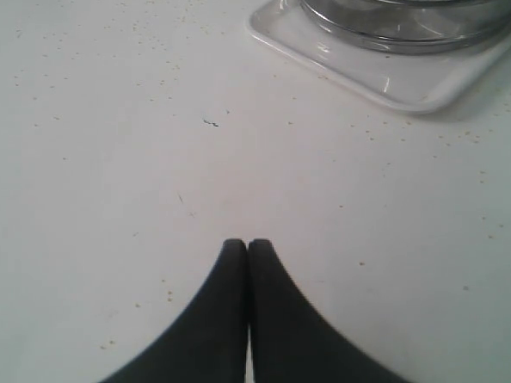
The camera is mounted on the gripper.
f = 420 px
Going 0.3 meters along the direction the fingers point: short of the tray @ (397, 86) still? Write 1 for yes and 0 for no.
0
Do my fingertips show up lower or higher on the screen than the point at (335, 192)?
Lower.
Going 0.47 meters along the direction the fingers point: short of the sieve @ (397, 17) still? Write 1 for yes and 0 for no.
0
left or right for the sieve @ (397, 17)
Right.
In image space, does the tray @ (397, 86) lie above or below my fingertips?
Above.
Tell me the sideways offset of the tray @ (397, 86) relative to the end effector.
4.5 inches right.
